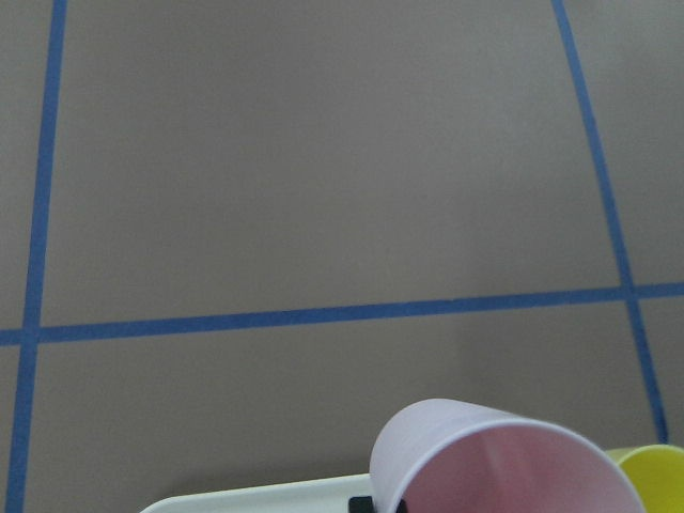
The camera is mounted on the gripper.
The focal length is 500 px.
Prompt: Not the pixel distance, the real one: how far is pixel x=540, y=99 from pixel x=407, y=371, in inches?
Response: around 11.7 in

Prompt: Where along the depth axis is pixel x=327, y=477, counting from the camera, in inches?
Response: around 13.8 in

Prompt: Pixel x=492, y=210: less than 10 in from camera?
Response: no

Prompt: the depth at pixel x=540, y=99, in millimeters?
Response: around 483 mm

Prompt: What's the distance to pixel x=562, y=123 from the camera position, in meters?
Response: around 0.477 m

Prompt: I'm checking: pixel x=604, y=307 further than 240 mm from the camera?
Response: yes

